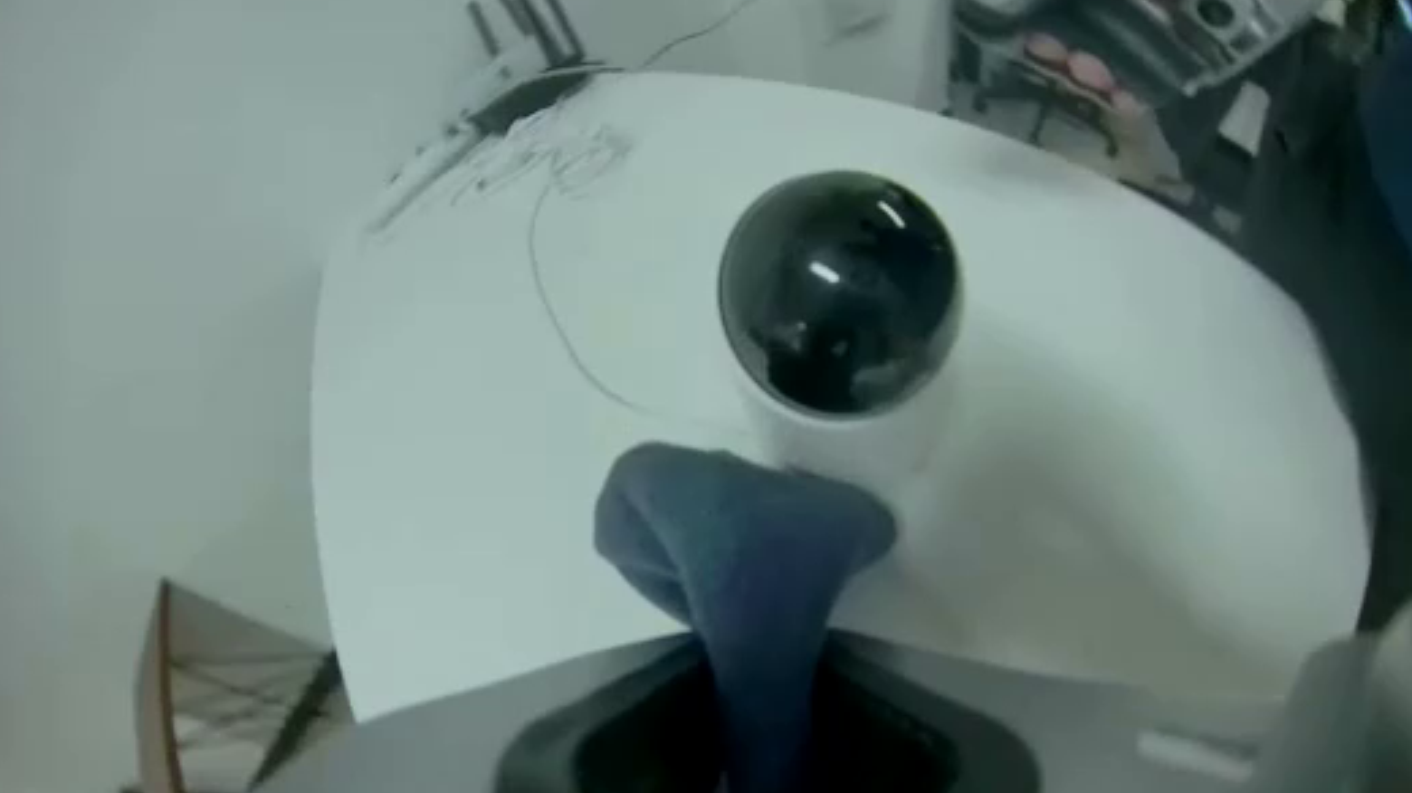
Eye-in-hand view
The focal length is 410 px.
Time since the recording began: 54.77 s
Quick check: the glossy black dome at (840, 291) wider than 0.04 m?

yes

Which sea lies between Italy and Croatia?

The Adriatic Sea

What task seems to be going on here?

The gripper seems to be using a blue-grey cloth to wipe the table or the domed object on it.

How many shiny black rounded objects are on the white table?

One

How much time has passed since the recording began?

54.77 seconds have passed since the recording began.

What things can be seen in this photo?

A white table, a glossy black dome on a white base, a blue-grey cloth, a gripper, a thin cable and some clutter in the background.

